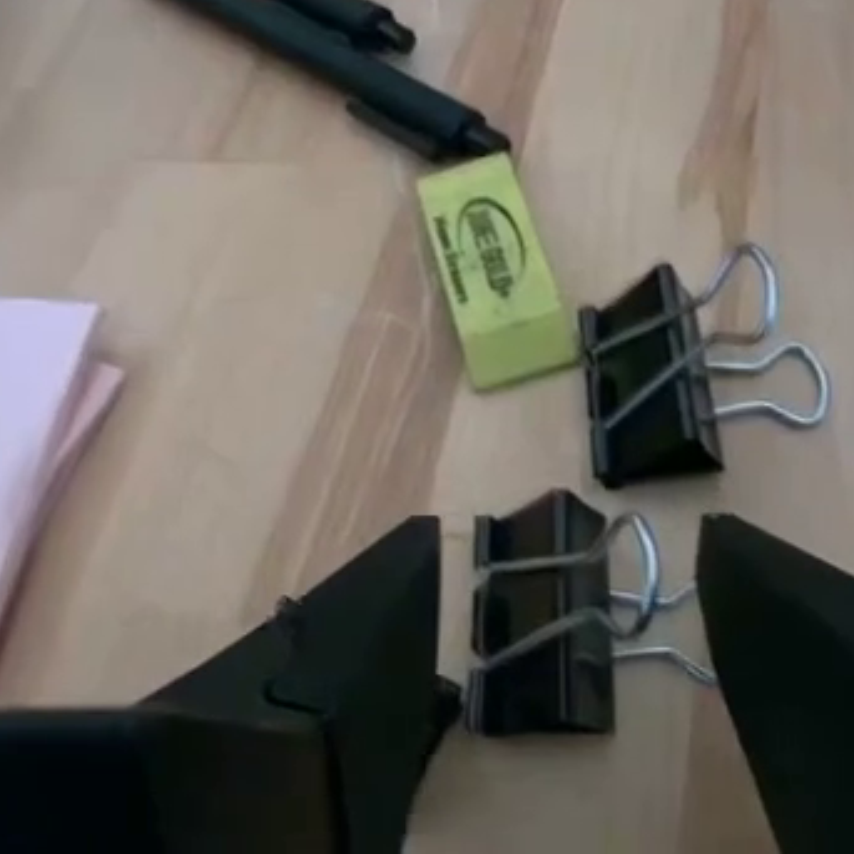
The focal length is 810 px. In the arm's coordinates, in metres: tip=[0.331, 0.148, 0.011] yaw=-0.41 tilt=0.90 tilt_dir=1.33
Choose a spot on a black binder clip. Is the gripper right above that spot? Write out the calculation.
Black binder clip: pixel (546, 611)
Where the gripper would land: (578, 574)
Offset right in the picture ~ -0.006 m
Offset up in the picture ~ -0.005 m
Picture right, in the arm's axes = (cos(yaw), sin(yaw)) = (cos(-0.41), sin(-0.41)) = (0.917, -0.399)
Picture up, in the arm's axes = (-sin(yaw), cos(yaw)) = (0.399, 0.917)
Move = offset right * picture right + offset up * picture up = -0.006 * (0.917, -0.399) + (-0.005) * (0.399, 0.917) = (-0.007, -0.002) m
Target = tip + move = (0.331, 0.148) + (-0.007, -0.002) = (0.324, 0.146) m
Length of the move = sqrt((-0.007)**2 + (-0.002)**2) = 0.007 m
Lined up (within 0.02 m)? 0.007 < 0.02, so yes
